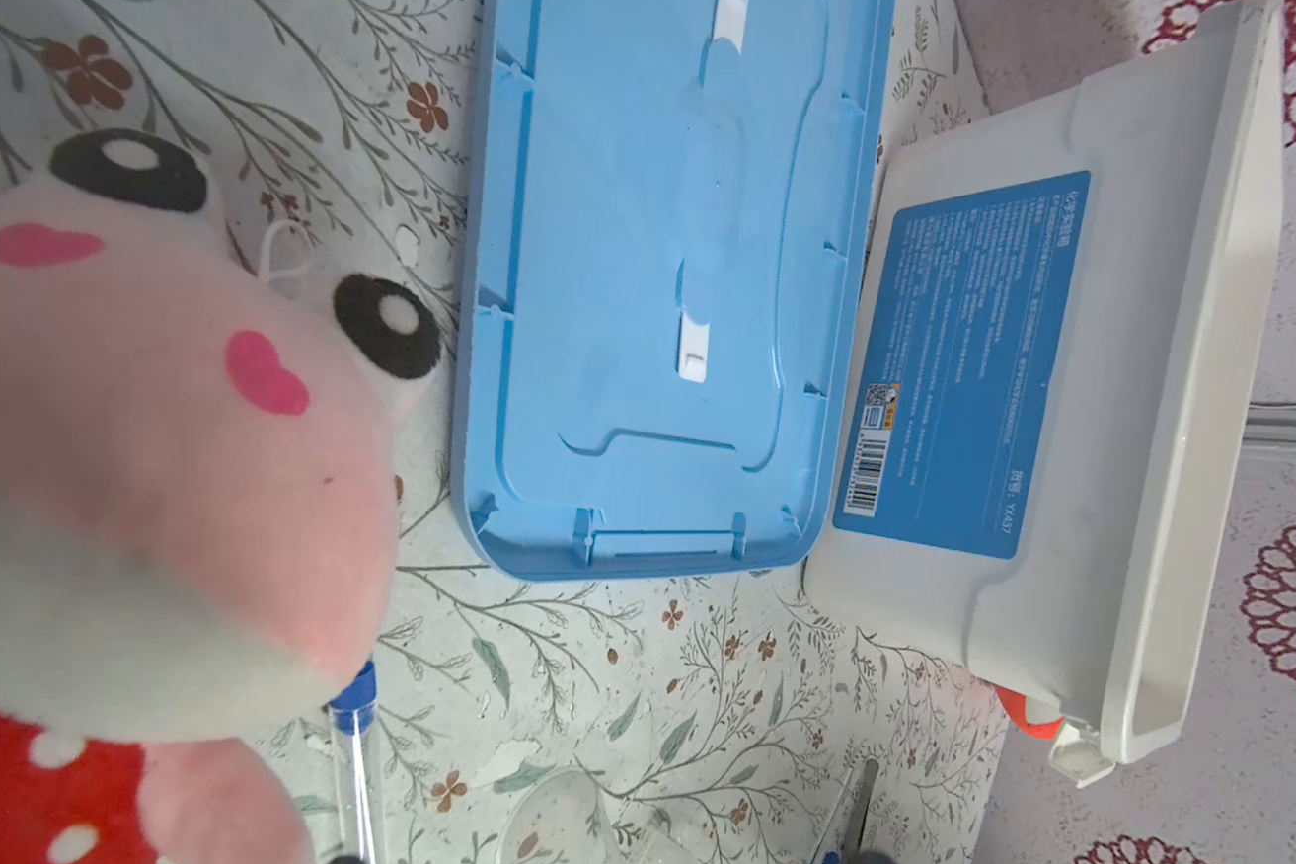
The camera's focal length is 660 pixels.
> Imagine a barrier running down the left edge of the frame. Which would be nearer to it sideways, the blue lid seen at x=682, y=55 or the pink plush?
the pink plush
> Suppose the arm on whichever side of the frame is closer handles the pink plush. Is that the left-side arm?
yes
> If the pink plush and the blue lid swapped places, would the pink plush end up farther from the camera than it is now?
yes
